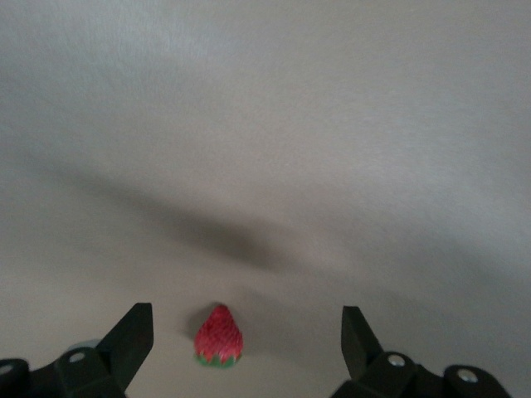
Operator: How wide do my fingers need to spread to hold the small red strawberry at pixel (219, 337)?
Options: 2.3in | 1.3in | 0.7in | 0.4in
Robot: 1.3in
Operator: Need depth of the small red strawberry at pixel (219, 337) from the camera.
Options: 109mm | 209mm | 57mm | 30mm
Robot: 209mm
